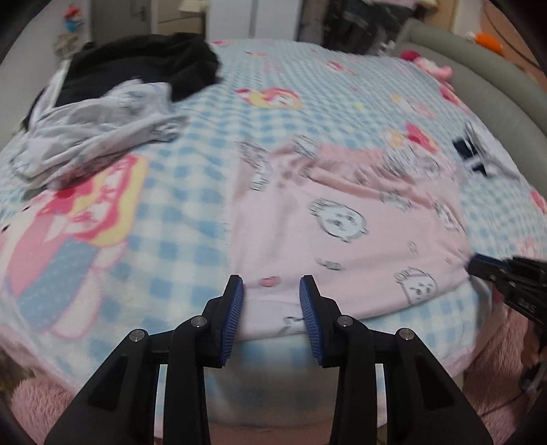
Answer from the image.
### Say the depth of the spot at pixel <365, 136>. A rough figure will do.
about 28cm

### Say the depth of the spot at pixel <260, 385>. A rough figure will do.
about 9cm

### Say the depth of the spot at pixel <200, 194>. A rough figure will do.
about 17cm

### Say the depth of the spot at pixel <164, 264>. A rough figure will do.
about 13cm

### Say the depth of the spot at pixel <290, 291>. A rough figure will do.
about 12cm

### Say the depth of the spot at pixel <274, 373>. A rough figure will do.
about 10cm

